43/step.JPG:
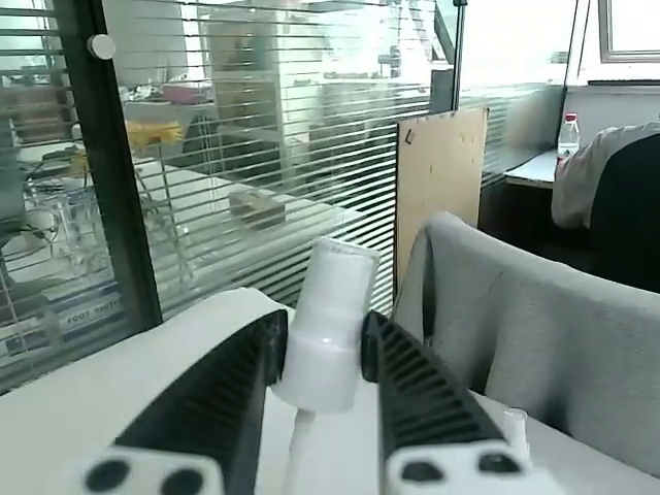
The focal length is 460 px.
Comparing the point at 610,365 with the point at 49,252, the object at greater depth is the point at 49,252.
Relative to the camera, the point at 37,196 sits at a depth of 0.634 m.
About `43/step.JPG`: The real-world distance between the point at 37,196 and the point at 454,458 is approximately 0.712 m.
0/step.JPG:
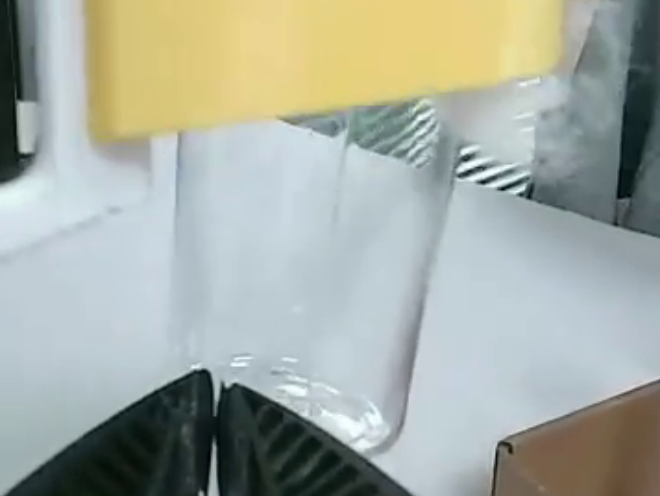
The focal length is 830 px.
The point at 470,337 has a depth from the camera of 0.425 m.
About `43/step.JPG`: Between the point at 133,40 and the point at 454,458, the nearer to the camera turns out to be the point at 454,458.
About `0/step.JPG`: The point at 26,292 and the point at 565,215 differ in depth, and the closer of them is the point at 26,292.
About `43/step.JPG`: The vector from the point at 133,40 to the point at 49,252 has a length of 0.324 m.
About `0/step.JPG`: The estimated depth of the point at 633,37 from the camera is 0.531 m.
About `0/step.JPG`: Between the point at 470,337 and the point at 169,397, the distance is 0.316 m.
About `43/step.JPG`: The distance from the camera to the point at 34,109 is 0.605 m.
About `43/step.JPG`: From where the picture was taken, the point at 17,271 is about 0.642 m away.
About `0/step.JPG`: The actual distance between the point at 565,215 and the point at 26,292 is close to 0.345 m.
